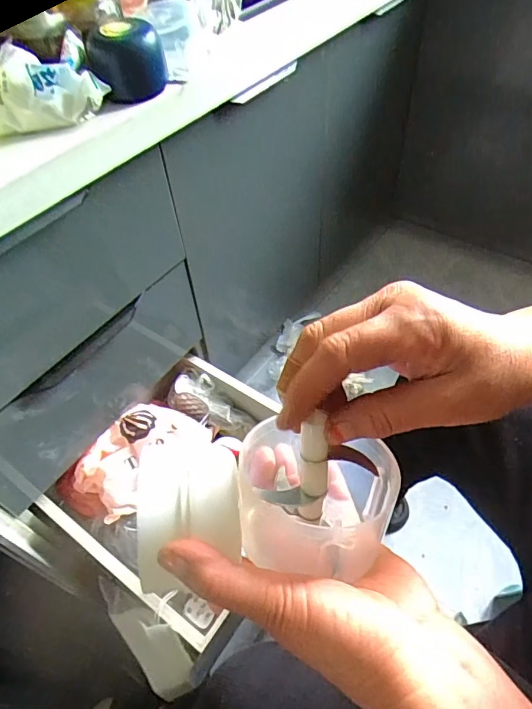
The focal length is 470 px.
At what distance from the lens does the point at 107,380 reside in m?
1.003

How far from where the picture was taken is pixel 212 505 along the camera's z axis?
0.240m

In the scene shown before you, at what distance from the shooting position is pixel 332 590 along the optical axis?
0.727ft

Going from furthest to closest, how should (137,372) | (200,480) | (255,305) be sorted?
(255,305), (137,372), (200,480)

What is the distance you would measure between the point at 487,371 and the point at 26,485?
2.749 ft

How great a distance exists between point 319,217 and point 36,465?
962mm

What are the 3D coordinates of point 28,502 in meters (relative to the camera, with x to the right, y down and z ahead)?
(-0.397, 0.248, 0.779)

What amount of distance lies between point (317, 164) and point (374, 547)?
42.54 inches

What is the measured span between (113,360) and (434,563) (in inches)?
30.07

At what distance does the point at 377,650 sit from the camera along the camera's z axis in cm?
20.5

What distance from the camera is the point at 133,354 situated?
99.3cm

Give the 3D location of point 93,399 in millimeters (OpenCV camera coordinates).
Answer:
(-371, 96, 1002)

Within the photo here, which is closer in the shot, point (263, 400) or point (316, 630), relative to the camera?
point (316, 630)

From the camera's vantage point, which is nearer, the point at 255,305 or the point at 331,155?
the point at 331,155

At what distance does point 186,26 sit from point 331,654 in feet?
2.441

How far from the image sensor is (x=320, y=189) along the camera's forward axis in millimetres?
1270

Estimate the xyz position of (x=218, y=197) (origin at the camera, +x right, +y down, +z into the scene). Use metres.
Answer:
(-0.118, -0.389, 1.155)

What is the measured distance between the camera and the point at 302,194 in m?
1.257

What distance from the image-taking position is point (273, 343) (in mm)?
1257

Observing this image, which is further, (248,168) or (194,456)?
(248,168)

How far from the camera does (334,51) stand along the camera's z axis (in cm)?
86.2

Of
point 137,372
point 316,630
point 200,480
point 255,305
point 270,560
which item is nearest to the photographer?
point 316,630

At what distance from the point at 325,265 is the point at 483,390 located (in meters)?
1.250
